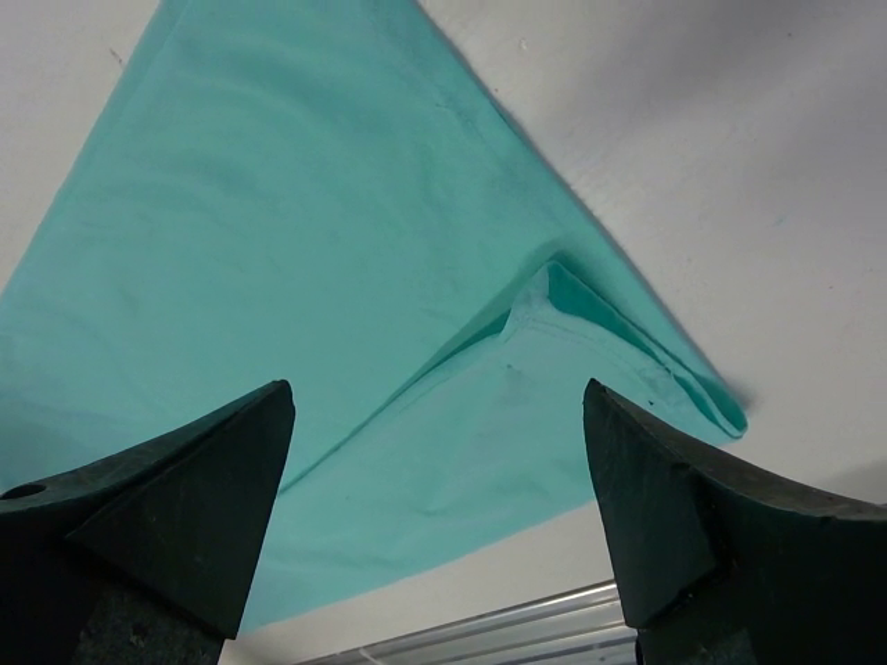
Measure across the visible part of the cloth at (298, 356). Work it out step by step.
Physical size ≈ 33.2 cm
Edge pixels: (101, 116), (460, 553)
Size in pixels = sqrt((460 - 101)^2 + (553 - 116)^2) = 566 px
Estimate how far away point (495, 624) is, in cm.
43.2
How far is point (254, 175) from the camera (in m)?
0.24
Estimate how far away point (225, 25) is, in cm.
20.9
